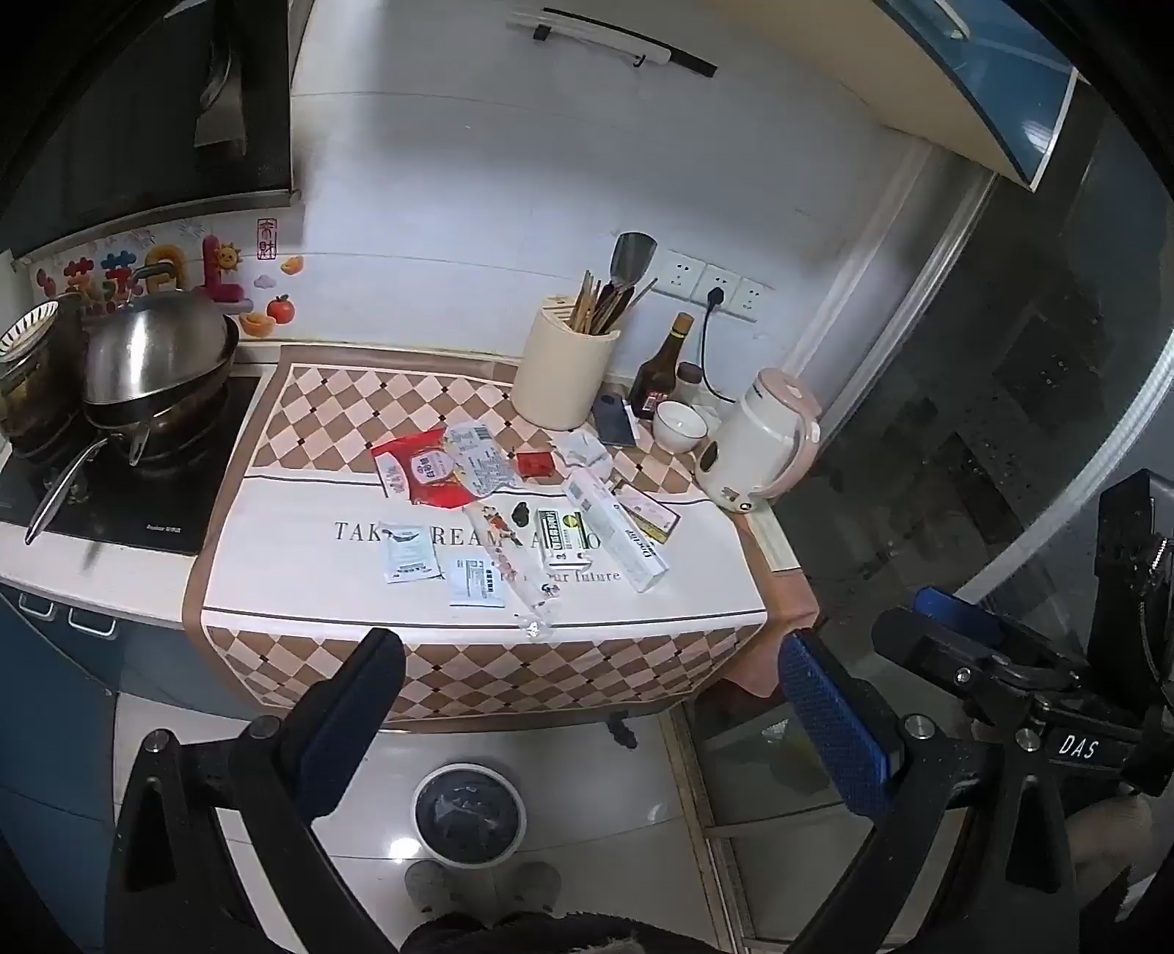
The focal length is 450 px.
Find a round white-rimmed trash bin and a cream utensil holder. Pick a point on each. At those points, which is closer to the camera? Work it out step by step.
Round white-rimmed trash bin: at (467, 809), depth ≈ 92.6 cm
Cream utensil holder: at (560, 372), depth ≈ 75.8 cm
Comparison: 75.8 < 92.6
Answer: cream utensil holder
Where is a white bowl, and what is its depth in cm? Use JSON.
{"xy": [679, 425], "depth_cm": 92.1}
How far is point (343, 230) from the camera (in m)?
0.601
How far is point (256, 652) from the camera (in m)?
0.447
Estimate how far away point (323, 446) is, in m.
0.648
